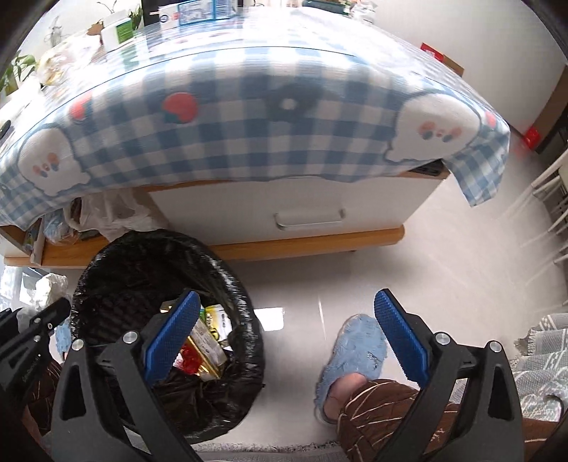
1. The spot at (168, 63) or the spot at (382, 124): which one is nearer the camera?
The spot at (168, 63).
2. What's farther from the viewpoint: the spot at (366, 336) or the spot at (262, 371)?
The spot at (366, 336).
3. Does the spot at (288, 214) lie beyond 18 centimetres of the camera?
Yes.
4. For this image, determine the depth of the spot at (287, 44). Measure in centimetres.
Around 10.3 centimetres.
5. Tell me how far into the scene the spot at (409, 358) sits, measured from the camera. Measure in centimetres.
Around 6.7 centimetres.
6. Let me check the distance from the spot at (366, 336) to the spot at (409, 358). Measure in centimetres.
Around 39.5 centimetres.
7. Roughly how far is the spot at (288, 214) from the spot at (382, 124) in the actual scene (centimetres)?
Around 18.5 centimetres.
